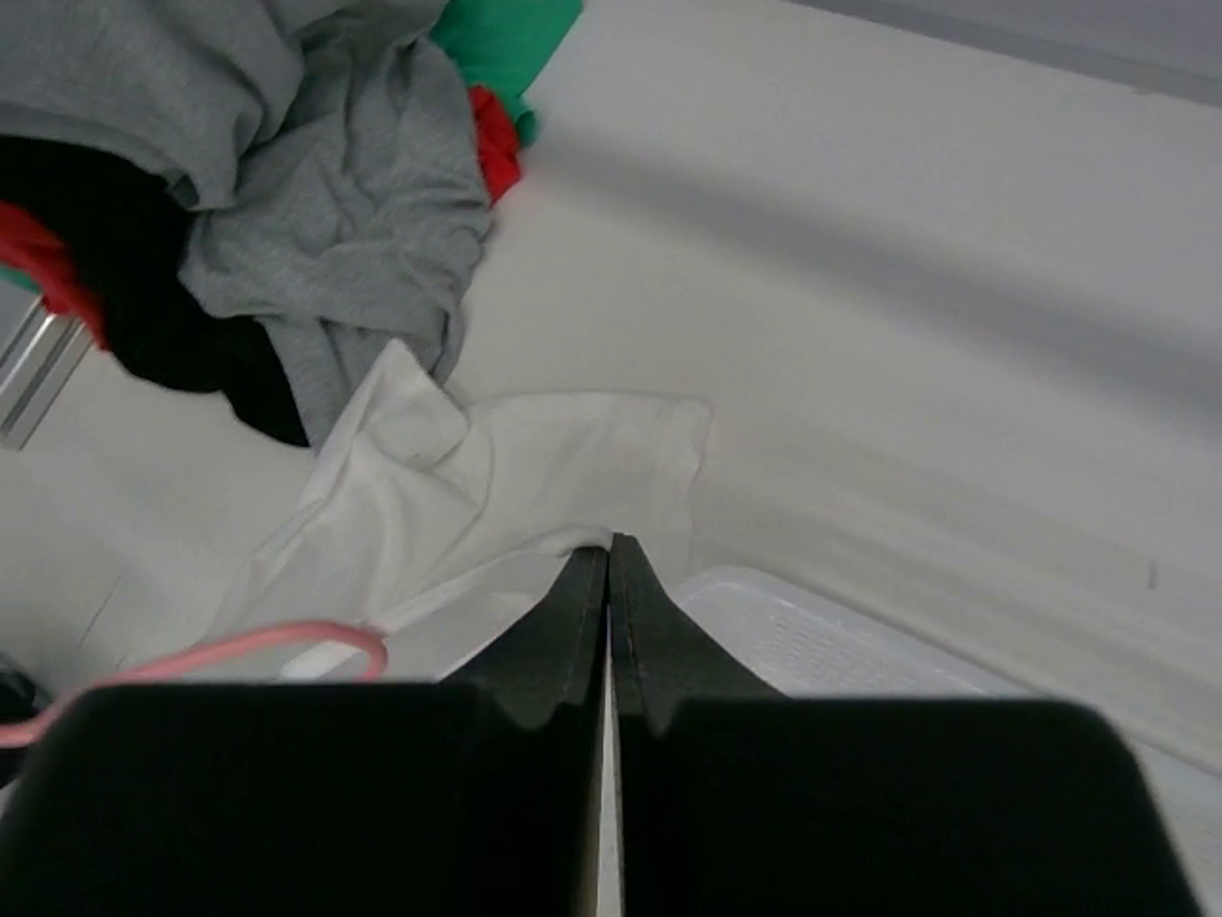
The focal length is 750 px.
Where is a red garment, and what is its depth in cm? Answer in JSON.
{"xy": [493, 128], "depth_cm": 53.5}
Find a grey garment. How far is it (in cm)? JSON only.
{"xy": [350, 239], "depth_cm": 51.0}
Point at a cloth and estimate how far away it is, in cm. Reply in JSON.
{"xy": [499, 39], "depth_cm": 57.8}
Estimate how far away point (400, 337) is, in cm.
51.8
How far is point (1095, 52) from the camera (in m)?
0.496
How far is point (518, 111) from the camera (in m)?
0.549
